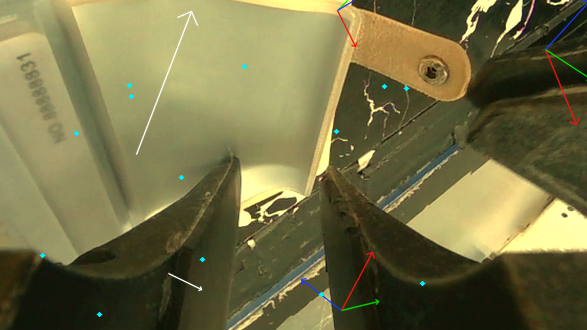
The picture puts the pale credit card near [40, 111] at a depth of 4 inches.
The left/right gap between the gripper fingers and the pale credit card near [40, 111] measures 2 inches to the left.
